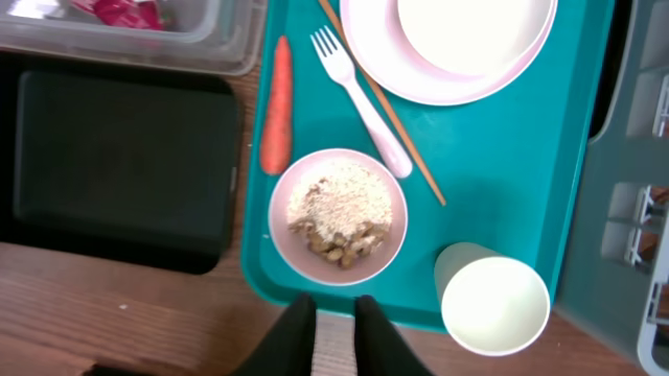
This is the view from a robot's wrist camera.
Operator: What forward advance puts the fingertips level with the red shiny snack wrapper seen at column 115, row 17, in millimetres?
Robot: 273 millimetres
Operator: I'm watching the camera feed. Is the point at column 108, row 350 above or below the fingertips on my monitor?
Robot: below
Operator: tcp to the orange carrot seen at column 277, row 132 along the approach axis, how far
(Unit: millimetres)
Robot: 234 millimetres
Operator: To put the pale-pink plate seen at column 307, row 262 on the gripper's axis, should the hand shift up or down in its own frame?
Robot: down
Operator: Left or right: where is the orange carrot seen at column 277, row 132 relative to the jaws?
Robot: left
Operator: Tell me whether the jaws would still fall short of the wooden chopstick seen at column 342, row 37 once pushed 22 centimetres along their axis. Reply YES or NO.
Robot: YES
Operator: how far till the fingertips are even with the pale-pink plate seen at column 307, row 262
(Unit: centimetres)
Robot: 18.0 centimetres
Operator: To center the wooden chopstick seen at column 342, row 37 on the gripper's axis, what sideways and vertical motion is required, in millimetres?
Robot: right by 7 millimetres, up by 60 millimetres
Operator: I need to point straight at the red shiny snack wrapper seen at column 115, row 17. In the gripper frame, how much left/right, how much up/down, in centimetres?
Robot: left by 20.1 centimetres, up by 7.8 centimetres
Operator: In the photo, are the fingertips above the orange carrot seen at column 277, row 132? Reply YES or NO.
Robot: NO
